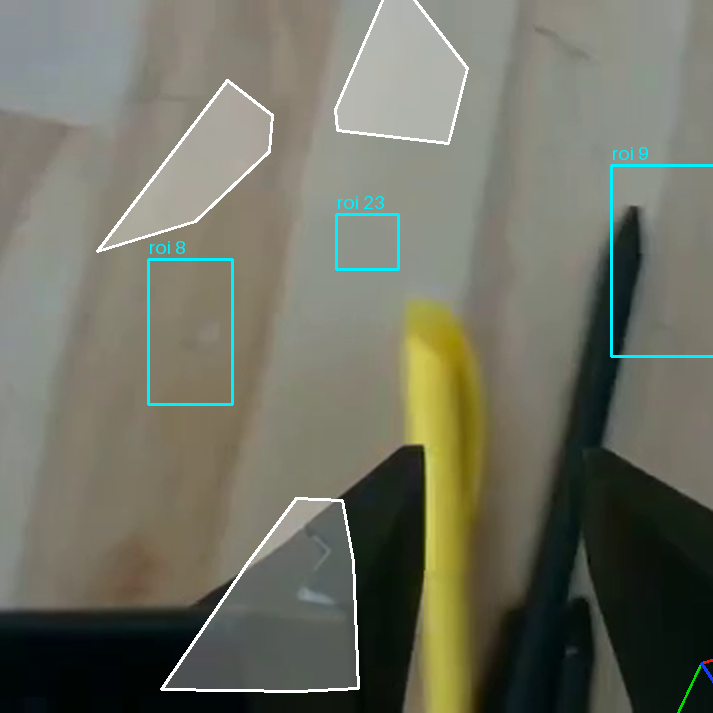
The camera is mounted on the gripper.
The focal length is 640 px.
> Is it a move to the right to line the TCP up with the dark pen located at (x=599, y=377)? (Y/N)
Y
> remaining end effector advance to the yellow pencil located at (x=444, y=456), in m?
0.048 metres
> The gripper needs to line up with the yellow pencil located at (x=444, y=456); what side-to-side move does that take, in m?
Left 0.010 metres
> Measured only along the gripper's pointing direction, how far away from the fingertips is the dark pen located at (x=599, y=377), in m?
0.075 metres
